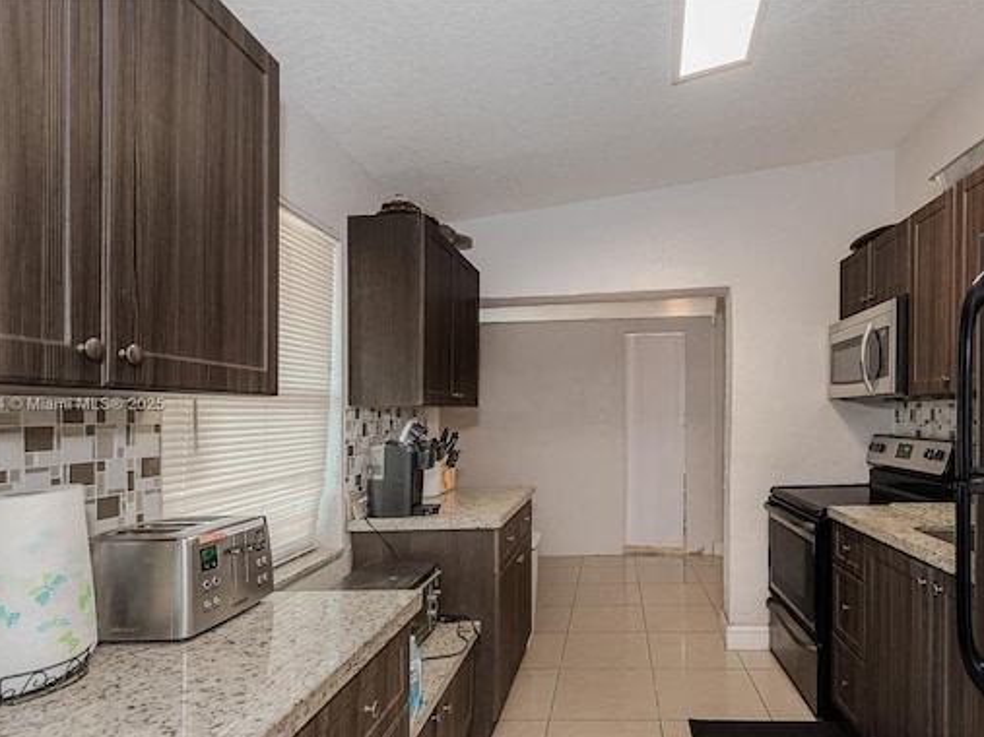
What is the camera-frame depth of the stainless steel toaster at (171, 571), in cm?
128.4
